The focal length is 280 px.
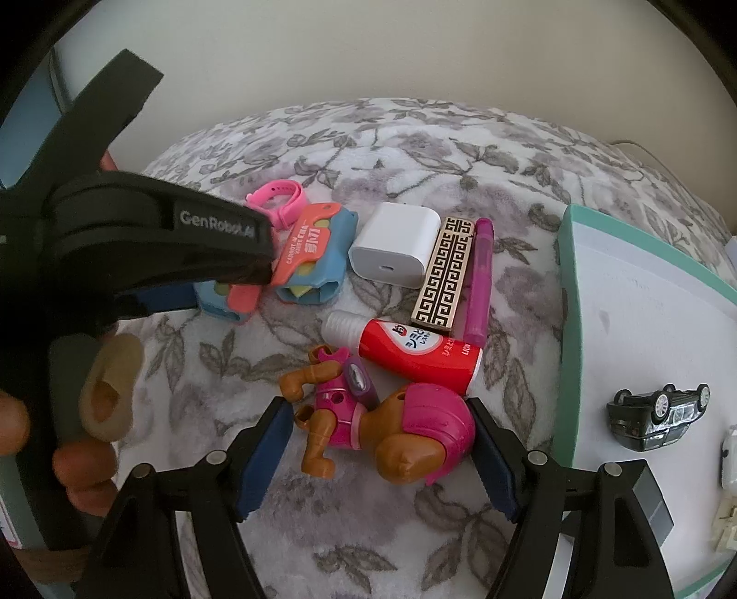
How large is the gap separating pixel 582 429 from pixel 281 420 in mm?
136

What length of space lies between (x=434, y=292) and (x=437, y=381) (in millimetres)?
46

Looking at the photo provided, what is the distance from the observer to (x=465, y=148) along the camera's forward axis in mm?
230

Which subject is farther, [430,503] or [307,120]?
[307,120]

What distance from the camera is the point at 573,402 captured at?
0.298 feet

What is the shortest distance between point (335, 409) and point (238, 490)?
0.048 m

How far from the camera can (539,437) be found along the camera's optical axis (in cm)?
10.9

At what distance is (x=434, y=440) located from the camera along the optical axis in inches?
3.33

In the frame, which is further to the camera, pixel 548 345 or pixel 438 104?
pixel 438 104

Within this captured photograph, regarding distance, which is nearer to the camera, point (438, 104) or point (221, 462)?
point (221, 462)

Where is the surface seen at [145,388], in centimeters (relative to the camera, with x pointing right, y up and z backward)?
(-16.0, -4.5, -14.8)

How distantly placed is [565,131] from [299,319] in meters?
0.423

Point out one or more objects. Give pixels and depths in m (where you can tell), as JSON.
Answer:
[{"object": "purple pen", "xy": [479, 281], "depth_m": 0.136}, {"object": "white charger", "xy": [394, 244], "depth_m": 0.142}, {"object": "patterned gold bar", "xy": [445, 272], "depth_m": 0.143}, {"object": "red tube", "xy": [415, 350], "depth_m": 0.118}, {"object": "overturned dark toy car", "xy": [659, 415]}, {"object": "teal-rimmed white tray", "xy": [571, 323], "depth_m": 0.112}]

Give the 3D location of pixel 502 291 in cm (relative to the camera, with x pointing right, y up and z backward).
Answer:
(7.4, 1.9, -14.9)

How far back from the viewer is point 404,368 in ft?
0.388

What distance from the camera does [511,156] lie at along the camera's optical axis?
21.8 centimetres

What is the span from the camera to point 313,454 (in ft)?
0.299

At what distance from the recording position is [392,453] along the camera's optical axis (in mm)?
82
